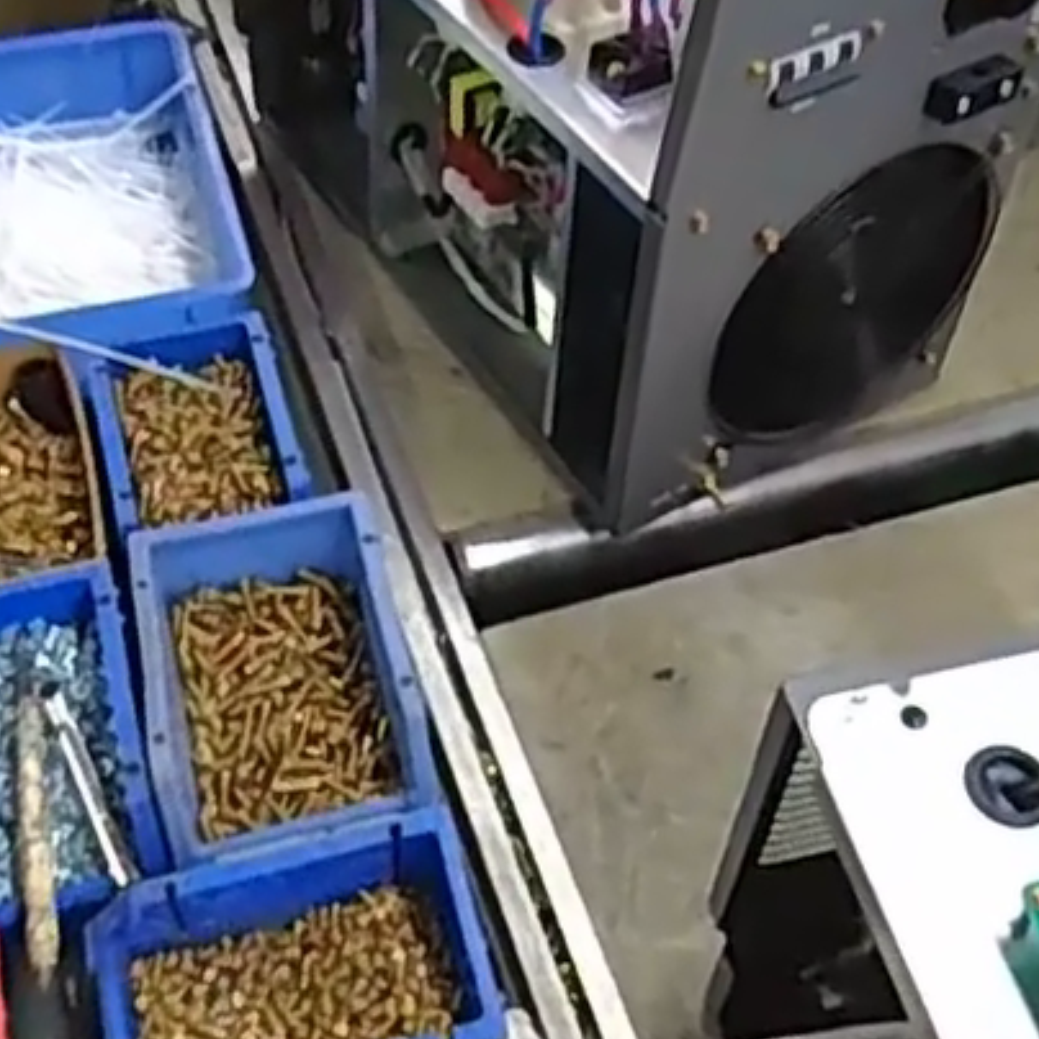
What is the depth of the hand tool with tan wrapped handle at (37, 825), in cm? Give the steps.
Endpoints: (27, 687), (50, 980)
True span: about 13.3 cm
Span in the image = sqrt((50 - 27)^2 + (980 - 687)^2) = 294 px
Focal length: about 1450 px
Depth = focal length * true span / span in the image = 1450 * 13.3 / 294 = 65.6 cm
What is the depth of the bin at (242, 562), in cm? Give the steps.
Endpoints: (249, 513), (311, 830)
True span: about 15.7 cm
Span in the image = sqrt((311 - 249)^2 + (830 - 513)^2) = 323 px
Depth = focal length * true span / span in the image = 1450 * 15.7 / 323 = 70.5 cm
